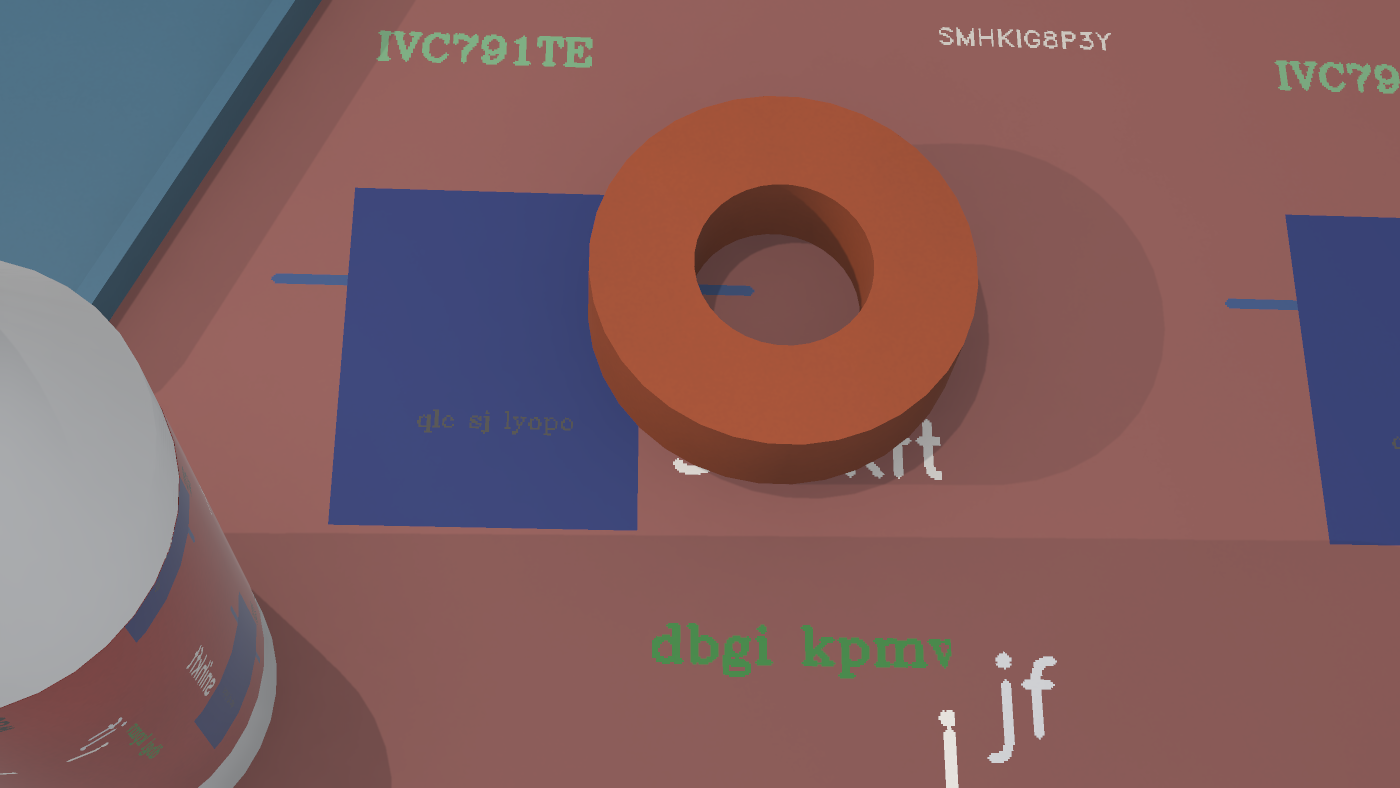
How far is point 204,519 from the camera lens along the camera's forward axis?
26.6 cm

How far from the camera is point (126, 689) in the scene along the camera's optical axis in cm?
25.4

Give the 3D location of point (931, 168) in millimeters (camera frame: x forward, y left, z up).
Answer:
(354, -42, 41)

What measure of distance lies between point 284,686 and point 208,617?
61mm

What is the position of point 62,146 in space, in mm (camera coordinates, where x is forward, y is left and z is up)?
(364, 119, 46)

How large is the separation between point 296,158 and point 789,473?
11.2 centimetres

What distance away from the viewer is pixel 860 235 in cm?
35.1

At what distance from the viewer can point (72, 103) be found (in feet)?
1.21

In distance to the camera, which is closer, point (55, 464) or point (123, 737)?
point (55, 464)

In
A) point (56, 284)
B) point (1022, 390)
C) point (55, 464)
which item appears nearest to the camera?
point (55, 464)

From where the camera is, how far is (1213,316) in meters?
0.37

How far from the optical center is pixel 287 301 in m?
0.36

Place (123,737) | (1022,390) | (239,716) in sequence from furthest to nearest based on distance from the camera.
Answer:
1. (1022,390)
2. (239,716)
3. (123,737)

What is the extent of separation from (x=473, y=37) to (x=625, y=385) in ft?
0.28

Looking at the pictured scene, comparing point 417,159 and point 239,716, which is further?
point 417,159

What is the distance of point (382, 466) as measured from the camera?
13.59 inches

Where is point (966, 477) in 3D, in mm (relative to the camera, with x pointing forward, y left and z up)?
(351, -48, -15)

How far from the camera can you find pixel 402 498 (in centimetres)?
34.3

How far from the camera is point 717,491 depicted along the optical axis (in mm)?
347

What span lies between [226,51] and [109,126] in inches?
1.04

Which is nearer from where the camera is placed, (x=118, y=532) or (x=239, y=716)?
(x=118, y=532)

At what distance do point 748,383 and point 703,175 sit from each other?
1.63 inches

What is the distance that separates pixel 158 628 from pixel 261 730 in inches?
2.95
